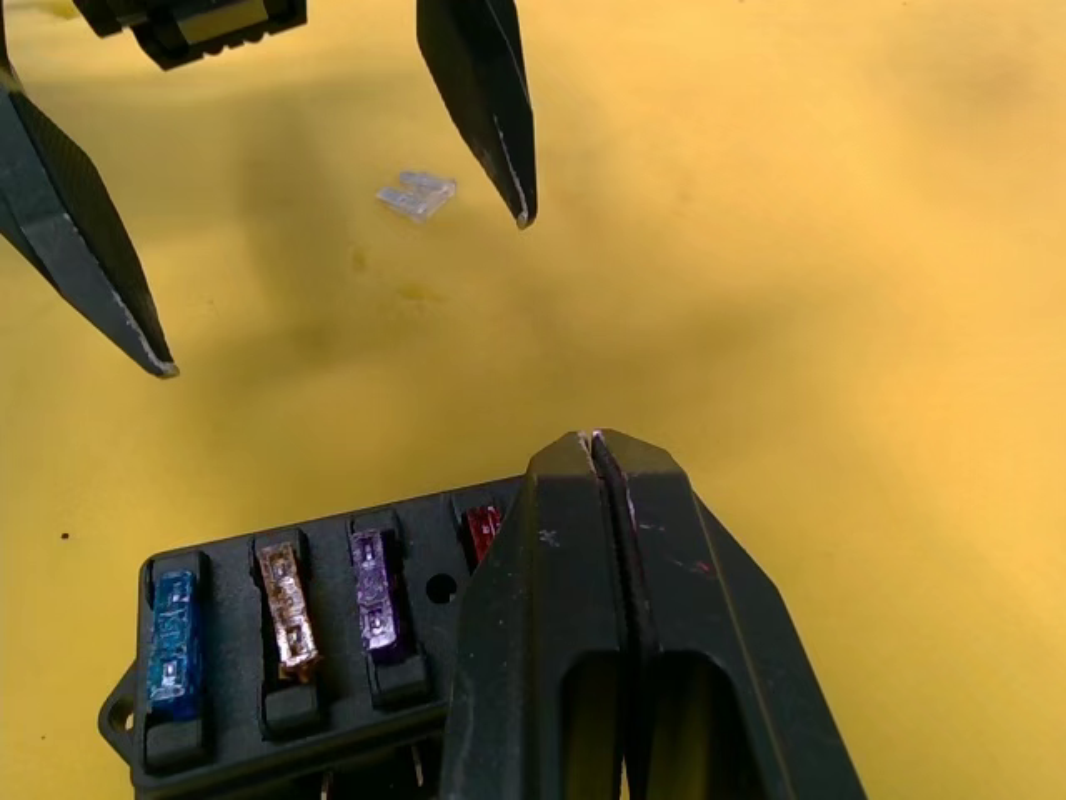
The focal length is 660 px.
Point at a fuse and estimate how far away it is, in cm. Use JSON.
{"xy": [297, 654], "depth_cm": 9.4}
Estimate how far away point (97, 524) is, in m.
0.139
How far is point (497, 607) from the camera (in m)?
0.063
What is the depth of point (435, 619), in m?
0.100
